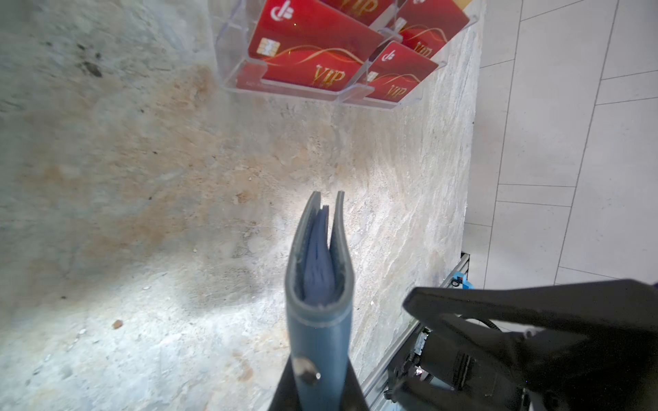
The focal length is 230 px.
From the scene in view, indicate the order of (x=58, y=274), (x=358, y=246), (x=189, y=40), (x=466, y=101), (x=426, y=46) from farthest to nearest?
(x=466, y=101), (x=358, y=246), (x=426, y=46), (x=189, y=40), (x=58, y=274)

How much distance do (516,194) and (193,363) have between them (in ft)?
2.19

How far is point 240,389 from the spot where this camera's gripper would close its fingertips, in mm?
117

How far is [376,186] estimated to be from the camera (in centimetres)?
26.0

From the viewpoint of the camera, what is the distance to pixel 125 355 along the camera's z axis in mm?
118

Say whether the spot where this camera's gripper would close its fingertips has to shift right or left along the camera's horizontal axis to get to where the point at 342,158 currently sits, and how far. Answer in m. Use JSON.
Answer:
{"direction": "right", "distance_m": 0.024}

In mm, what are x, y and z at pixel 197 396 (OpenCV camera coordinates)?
(-77, 107, 148)

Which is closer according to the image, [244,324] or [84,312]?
[84,312]

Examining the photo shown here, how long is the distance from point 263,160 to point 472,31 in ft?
1.57

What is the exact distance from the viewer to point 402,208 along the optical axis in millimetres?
313

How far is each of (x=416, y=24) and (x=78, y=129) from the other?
20.9cm

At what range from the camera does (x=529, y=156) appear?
48.9 cm

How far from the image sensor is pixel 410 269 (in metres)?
0.36

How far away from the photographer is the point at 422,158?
333 millimetres

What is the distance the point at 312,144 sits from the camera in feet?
0.61

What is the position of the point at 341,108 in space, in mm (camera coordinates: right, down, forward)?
(21, -91, 203)

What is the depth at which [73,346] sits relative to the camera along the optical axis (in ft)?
0.34

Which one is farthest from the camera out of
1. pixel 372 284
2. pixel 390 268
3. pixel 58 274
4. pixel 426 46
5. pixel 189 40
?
pixel 390 268

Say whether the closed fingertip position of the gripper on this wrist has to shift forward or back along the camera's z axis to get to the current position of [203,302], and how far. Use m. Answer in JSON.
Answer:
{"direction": "forward", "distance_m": 0.048}

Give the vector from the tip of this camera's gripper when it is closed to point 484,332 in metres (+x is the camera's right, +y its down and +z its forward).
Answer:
(0.081, 0.000, 0.015)

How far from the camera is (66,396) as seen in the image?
104 millimetres

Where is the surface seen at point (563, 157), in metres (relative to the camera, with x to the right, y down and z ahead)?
(0.490, -0.114, 0.455)

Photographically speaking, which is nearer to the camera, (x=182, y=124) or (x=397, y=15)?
(x=182, y=124)

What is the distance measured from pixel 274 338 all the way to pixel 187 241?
0.10m

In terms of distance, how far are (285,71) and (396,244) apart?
249 millimetres

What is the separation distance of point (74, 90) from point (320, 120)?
5.55 inches

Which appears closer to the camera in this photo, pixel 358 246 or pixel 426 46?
pixel 426 46
